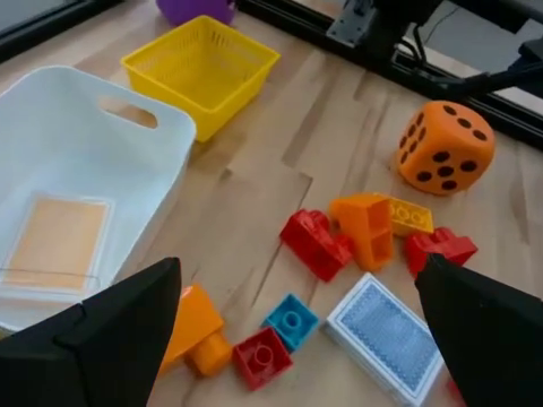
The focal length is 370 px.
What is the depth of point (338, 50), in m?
0.58
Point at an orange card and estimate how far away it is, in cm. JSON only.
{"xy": [54, 244], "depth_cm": 26.7}
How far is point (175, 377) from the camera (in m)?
0.26
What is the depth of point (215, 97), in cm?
44.5
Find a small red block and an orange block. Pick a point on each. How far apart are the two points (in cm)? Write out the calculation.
Small red block: at (263, 356), depth ≈ 26.4 cm
Orange block: at (194, 328), depth ≈ 25.0 cm
Gap in the image plane ≈ 5.3 cm
Depth gap = 26.4 - 25.0 = 1.4 cm
Distance = sqrt(gap in the image plane^2 + depth gap^2) = sqrt(5.3^2 + 1.4^2) = 5.5 cm
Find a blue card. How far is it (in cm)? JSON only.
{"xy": [388, 332], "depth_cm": 29.7}
